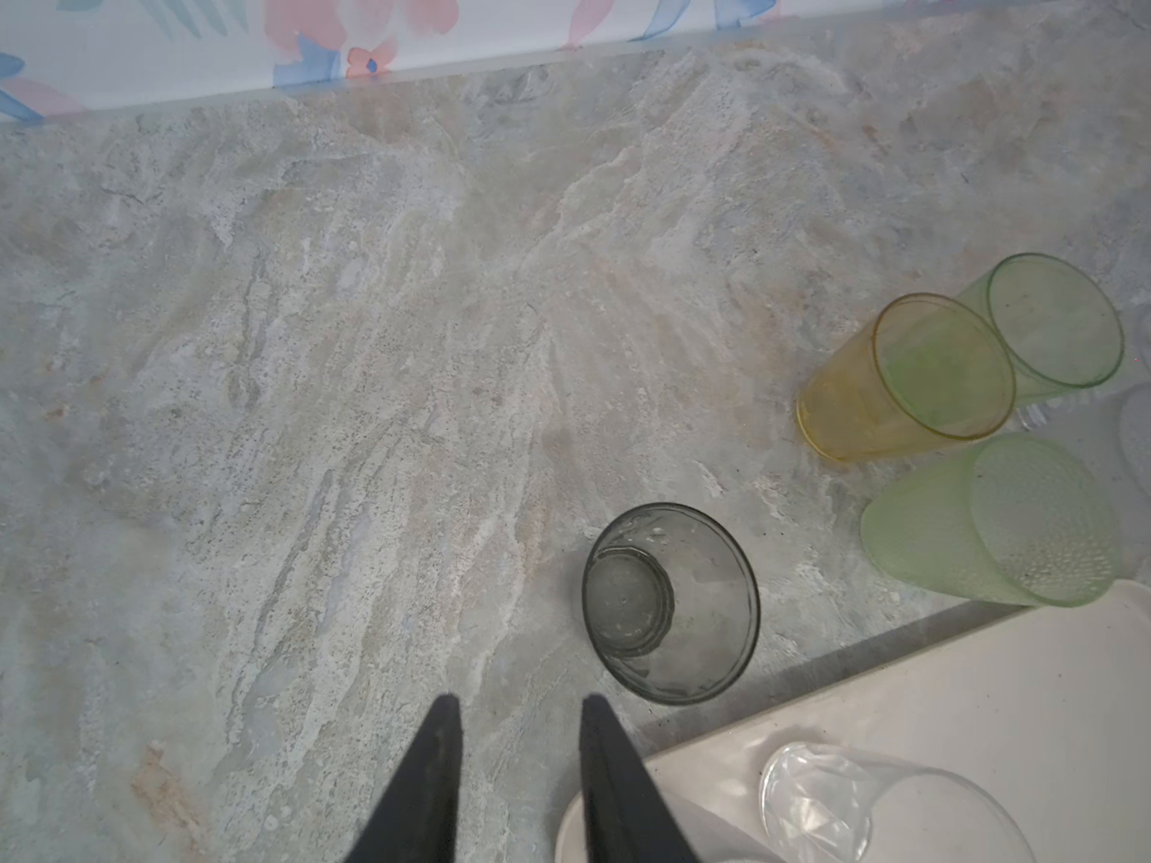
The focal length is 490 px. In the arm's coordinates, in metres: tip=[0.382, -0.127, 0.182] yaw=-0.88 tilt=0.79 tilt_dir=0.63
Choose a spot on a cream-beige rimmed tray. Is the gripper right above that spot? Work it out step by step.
Cream-beige rimmed tray: pixel (1070, 705)
Going straight down, the gripper lands at: (501, 656)
Error right in the image ≈ 0.321 m
Error up in the image ≈ -0.029 m
Image right, in the arm's axes = (cos(yaw), sin(yaw)) = (cos(-0.88), sin(-0.88)) = (0.637, -0.771)
Image up, in the arm's axes = (-sin(yaw), cos(yaw)) = (0.771, 0.637)
Move = error right · image right + error up · image up = 0.321 · (0.637, -0.771) + (-0.029) · (0.771, 0.637) = (0.182, -0.266) m
New position = tip + move = (0.382, -0.127) + (0.182, -0.266) = (0.564, -0.393) m
Distance to move = √(0.182² + (-0.266)²) = 0.322 m
Lined up (within 0.02 m)? 0.322 ≥ 0.02, so no
